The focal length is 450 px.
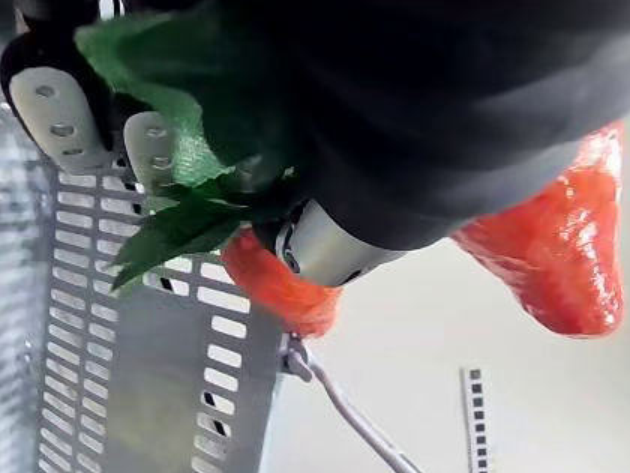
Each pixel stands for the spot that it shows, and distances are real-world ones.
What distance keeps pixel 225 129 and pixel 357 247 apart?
0.036 meters

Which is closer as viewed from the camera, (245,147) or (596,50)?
(596,50)

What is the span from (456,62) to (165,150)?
72 millimetres

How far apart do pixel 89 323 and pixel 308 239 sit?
0.786ft

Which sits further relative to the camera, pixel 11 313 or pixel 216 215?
pixel 11 313

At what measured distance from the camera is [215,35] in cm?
7.2

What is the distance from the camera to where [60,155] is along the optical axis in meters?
0.115

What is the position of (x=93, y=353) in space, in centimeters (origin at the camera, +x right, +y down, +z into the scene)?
(-14.4, 7.6, 28.5)

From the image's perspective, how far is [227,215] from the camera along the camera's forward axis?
0.382ft

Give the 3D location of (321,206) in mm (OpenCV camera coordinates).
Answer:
(1, -6, 91)

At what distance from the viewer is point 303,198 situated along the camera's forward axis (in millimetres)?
98

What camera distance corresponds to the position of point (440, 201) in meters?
0.076

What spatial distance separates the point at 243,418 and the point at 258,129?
189 mm

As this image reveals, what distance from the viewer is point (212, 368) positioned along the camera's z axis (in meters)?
0.246

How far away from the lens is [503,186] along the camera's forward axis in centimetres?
7.4

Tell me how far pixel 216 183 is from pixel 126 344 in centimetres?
20.3

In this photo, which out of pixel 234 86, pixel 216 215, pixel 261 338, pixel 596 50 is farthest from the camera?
pixel 261 338

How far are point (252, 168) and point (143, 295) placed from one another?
0.640 ft

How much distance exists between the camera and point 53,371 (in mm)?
300

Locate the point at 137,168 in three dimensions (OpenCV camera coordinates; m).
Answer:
(-0.046, -0.017, 0.111)

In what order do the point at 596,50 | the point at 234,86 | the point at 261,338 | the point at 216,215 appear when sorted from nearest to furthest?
the point at 596,50
the point at 234,86
the point at 216,215
the point at 261,338

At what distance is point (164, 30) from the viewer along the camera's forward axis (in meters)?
0.073
